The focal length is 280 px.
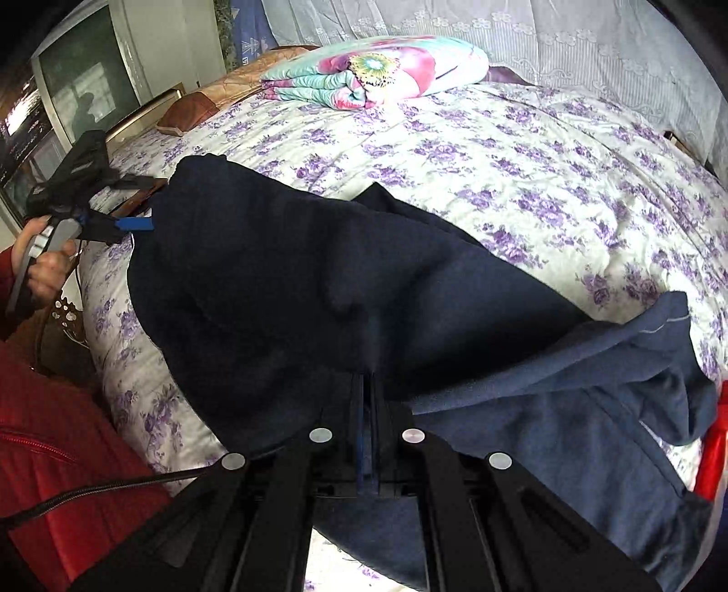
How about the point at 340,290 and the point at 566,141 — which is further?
the point at 566,141

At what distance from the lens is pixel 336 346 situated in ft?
0.585

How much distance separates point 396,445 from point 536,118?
0.613 metres

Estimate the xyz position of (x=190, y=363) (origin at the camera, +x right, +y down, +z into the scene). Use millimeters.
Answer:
(-138, 41, 187)

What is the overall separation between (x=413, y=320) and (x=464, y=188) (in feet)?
0.653

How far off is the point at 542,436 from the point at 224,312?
0.814 ft

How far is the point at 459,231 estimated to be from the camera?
226 millimetres

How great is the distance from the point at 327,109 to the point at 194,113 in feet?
1.404

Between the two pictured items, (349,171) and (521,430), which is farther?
(349,171)

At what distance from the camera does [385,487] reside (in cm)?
6.7

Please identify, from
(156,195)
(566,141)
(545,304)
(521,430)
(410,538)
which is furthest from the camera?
(566,141)

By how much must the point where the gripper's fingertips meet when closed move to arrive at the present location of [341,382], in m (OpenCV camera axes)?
(-0.016, 0.007, 0.038)

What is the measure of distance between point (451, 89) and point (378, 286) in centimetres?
59.3

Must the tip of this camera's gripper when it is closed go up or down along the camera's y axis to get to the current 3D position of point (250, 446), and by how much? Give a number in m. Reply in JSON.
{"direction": "down", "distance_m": 0.048}

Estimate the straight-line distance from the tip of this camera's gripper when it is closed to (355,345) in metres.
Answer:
0.049

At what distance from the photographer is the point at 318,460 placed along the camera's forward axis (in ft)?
0.237

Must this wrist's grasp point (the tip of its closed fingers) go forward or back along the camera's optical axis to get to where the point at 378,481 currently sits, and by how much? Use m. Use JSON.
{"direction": "back", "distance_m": 0.061}

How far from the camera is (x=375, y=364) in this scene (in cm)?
17.1

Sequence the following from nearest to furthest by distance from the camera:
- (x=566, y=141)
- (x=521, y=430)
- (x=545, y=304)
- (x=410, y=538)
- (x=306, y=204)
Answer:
(x=410, y=538) < (x=521, y=430) < (x=545, y=304) < (x=306, y=204) < (x=566, y=141)

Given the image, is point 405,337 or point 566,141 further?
point 566,141

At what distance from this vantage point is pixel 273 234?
220mm

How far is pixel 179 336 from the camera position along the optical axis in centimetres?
20.3

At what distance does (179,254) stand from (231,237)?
0.219 feet

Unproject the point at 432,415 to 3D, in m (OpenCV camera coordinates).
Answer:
(0.039, 0.062, 0.155)

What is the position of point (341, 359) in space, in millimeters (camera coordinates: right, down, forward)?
(-15, 30, 175)

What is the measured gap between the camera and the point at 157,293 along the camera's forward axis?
0.748 feet

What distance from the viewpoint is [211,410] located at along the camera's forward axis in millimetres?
166
